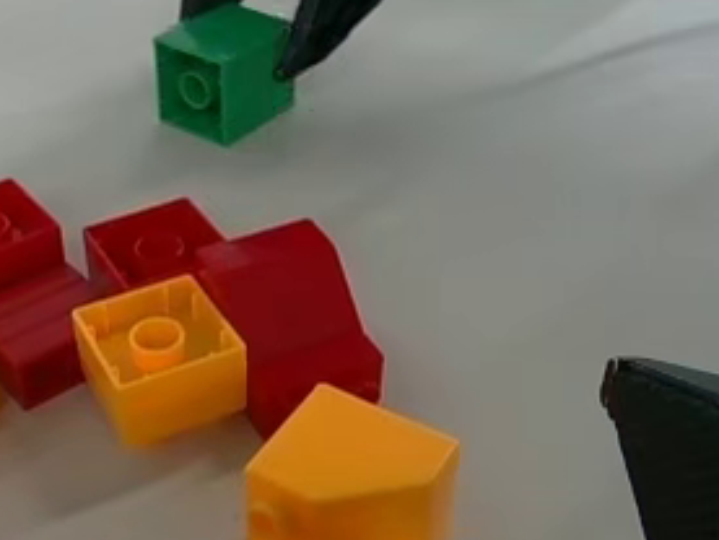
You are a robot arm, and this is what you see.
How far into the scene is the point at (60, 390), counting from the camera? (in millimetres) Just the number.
235
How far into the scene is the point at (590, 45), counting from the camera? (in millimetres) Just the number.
405
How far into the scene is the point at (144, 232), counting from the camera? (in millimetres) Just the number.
260
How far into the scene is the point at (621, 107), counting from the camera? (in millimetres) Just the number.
365
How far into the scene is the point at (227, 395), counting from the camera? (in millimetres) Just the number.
222
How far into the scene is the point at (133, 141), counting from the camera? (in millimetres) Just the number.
340
